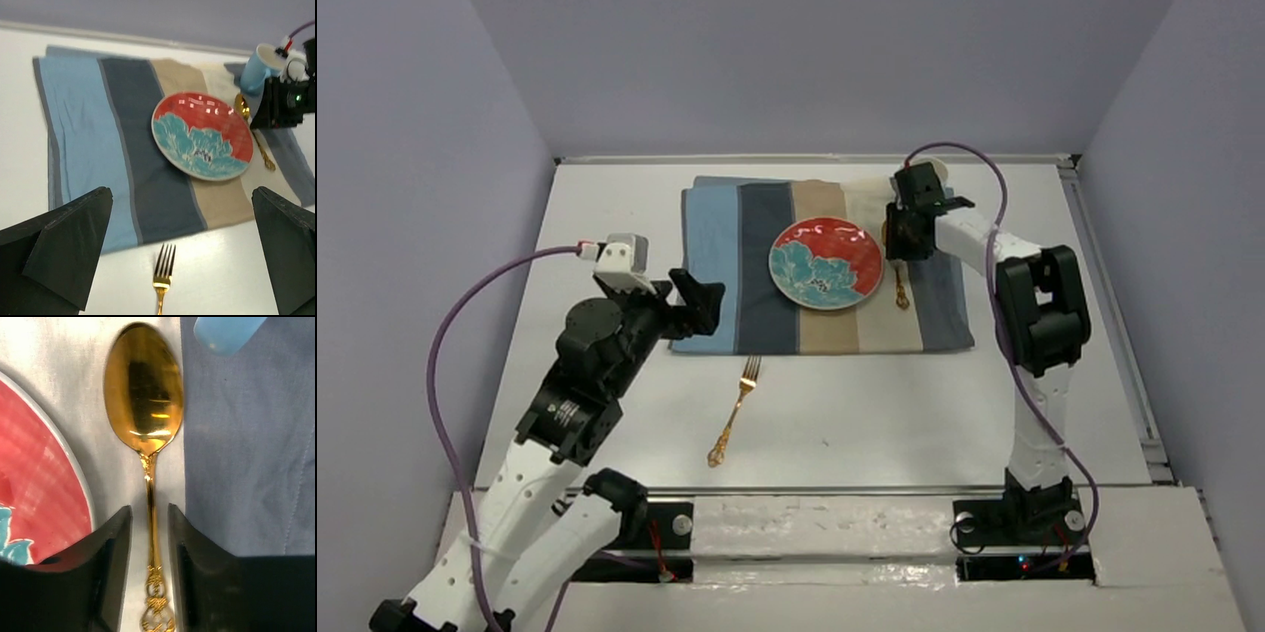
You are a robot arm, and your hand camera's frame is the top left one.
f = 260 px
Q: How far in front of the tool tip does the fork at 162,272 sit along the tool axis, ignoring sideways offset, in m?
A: Roughly 0.028 metres.
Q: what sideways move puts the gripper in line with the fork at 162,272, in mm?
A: 38 millimetres to the left.
